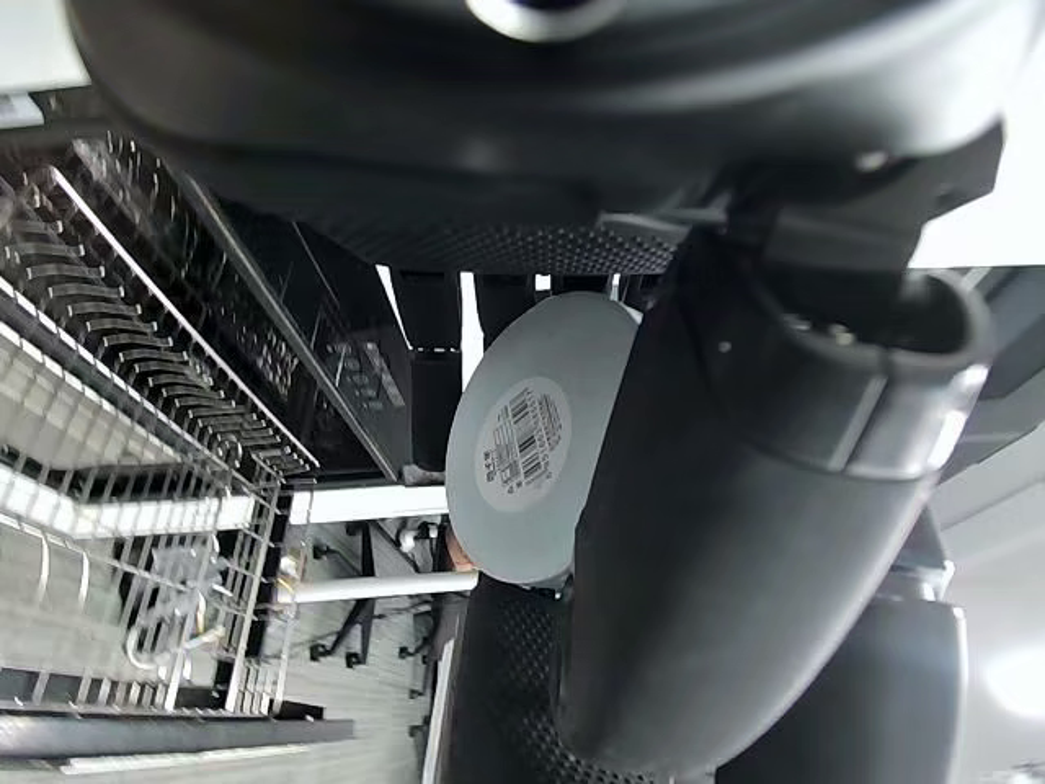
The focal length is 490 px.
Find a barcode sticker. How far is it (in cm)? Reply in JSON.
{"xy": [524, 436], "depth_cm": 10.6}
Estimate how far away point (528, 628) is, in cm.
9.0
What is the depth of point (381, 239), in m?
0.086
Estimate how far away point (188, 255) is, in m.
0.398
